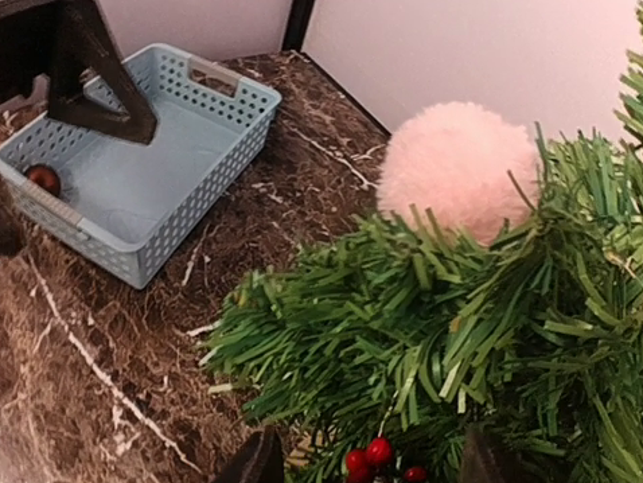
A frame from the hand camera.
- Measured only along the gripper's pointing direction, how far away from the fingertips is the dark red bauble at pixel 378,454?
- About 1.9 cm.
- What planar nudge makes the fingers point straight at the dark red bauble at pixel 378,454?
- 0.2 cm right / 2.8 cm down.
